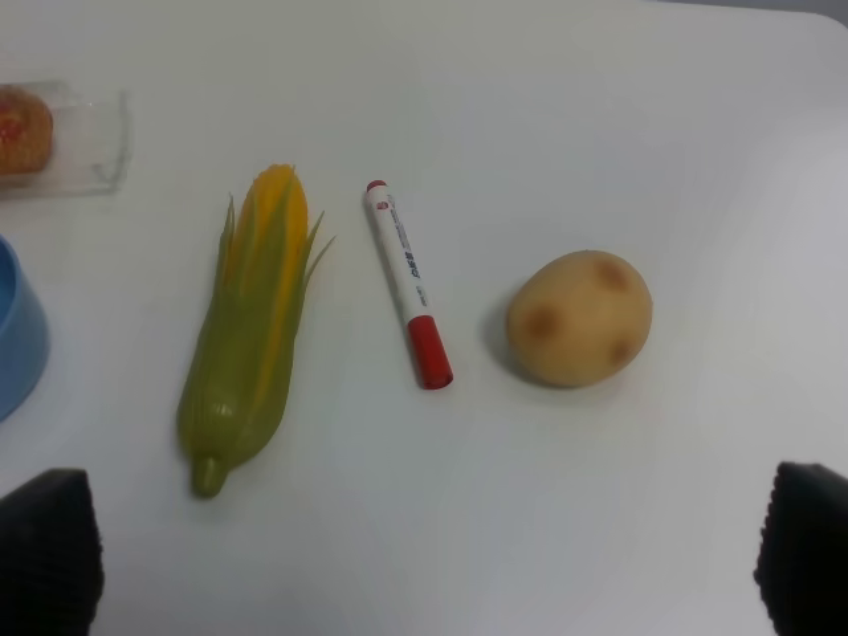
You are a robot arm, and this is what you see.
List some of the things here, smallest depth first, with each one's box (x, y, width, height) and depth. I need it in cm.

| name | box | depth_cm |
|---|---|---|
| brown potato | [506, 250, 146, 137] | 38.3 |
| red and white marker | [366, 180, 87, 210] | 41.1 |
| clear plastic bag | [0, 81, 130, 116] | 51.5 |

